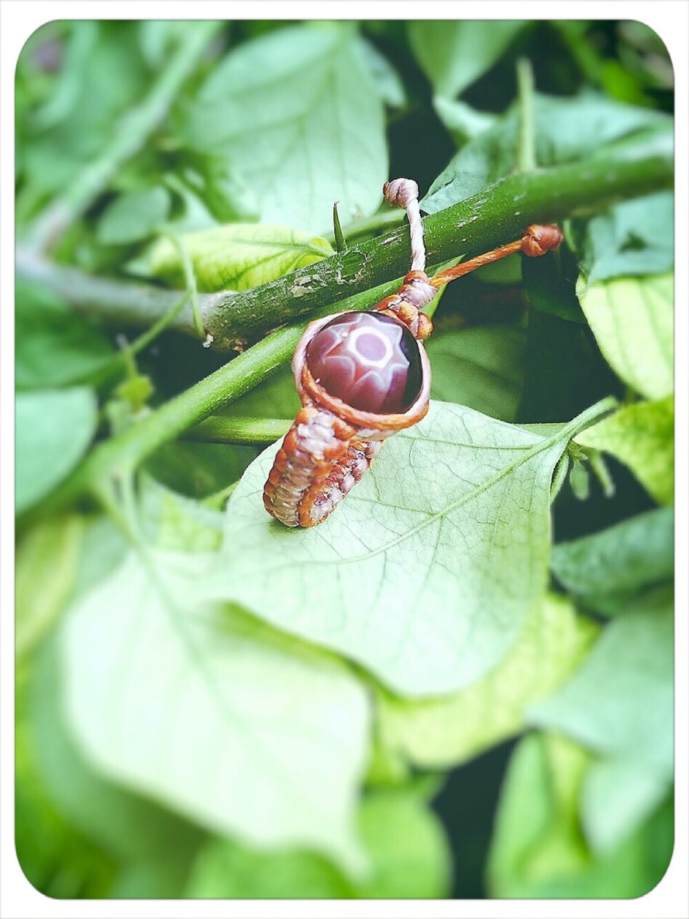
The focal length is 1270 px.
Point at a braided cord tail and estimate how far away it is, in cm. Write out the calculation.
Pixel: (315, 468)
Edges: (280, 520), (346, 424)
Apparent size = sqrt((346 - 280)^2 + (520 - 424)^2) = 116 px
Actual size: about 1.3 cm
Distance from the camera = focal length * actual size / apparent size = 1270 * 1.3 / 116 = 14.2 cm
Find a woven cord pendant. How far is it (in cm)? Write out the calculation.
Pixel: (365, 378)
Edges: (277, 518), (530, 226)
Apparent size = sqrt((530 - 277)^2 + (518 - 226)^2) = 386 px
Actual size: about 4.2 cm
Distance from the camera = focal length * actual size / apparent size = 1270 * 4.2 / 386 = 13.8 cm
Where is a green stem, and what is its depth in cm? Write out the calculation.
Pixel: (385, 254)
Edges: (18, 272), (670, 171)
Apparent size = sqrt((670 - 18)^2 + (272 - 171)^2) = 660 px
Actual size: about 7.7 cm
Distance from the camera = focal length * actual size / apparent size = 1270 * 7.7 / 660 = 14.8 cm
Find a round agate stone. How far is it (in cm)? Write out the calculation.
Pixel: (366, 362)
Edges: (313, 337), (420, 387)
Apparent size = sqrt((420 - 313)^2 + (387 - 337)^2) = 118 px
Actual size: about 1.3 cm
Distance from the camera = focal length * actual size / apparent size = 1270 * 1.3 / 118 = 14.0 cm
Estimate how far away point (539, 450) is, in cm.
14.9
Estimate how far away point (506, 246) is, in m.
0.148
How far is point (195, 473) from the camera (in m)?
0.145
